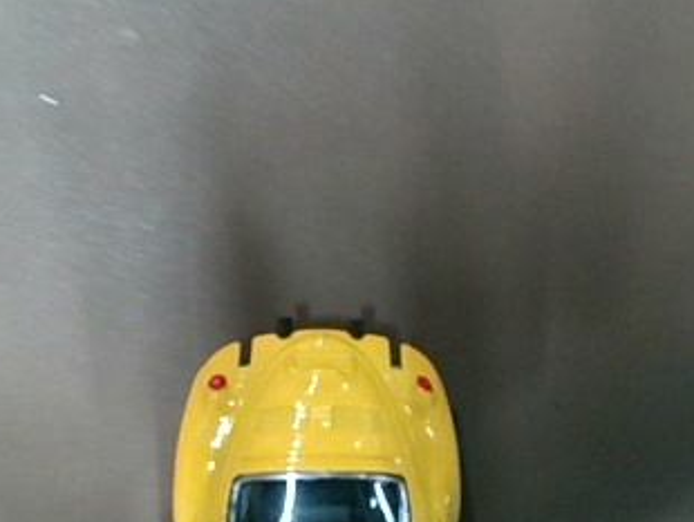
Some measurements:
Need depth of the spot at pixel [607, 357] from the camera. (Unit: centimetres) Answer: 16.7 cm
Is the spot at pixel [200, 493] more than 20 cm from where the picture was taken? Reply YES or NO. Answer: NO
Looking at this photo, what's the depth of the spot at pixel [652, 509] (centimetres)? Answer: 17.3 cm
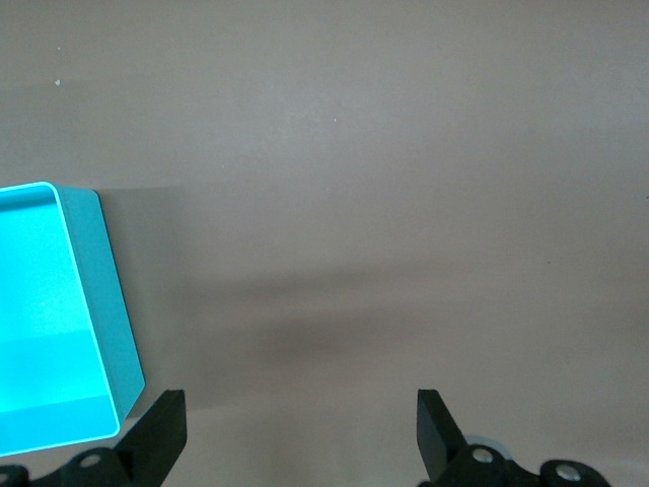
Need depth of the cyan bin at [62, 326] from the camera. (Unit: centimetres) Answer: 57.4 cm
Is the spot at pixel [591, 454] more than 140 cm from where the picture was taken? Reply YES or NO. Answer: NO
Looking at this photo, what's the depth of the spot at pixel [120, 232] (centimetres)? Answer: 55.5 cm
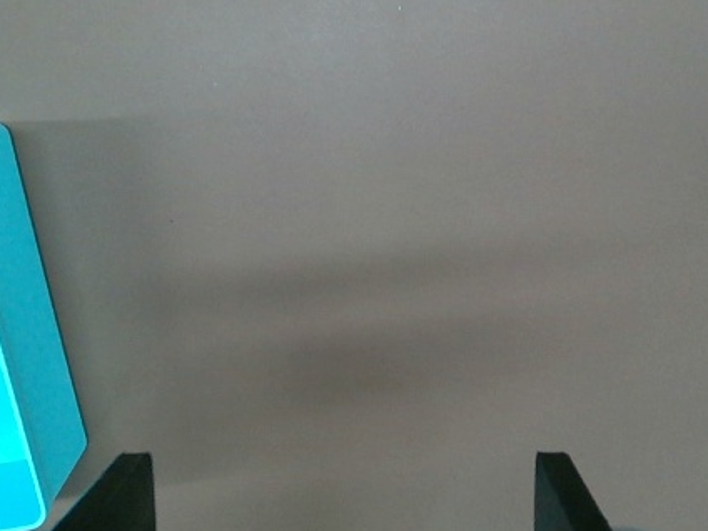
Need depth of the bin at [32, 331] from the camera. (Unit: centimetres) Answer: 54.3 cm
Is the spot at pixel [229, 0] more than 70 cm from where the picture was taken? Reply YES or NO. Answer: NO
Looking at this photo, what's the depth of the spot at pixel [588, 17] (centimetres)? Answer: 52.2 cm
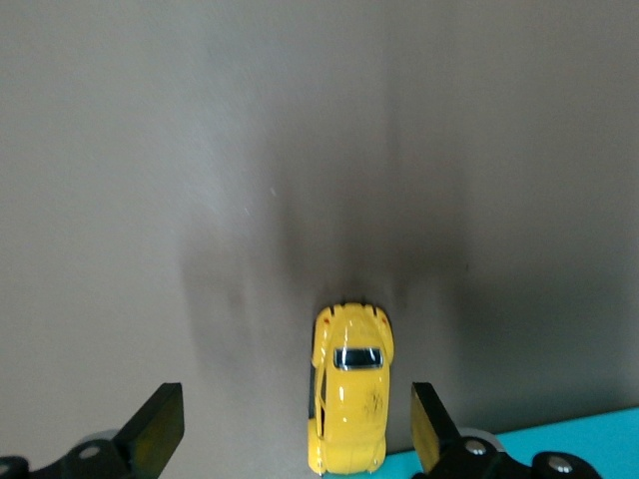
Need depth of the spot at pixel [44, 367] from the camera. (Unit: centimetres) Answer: 22.2 cm
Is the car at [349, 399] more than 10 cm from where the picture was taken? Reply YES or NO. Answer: YES
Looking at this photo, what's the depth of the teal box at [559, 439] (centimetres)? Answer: 24.8 cm
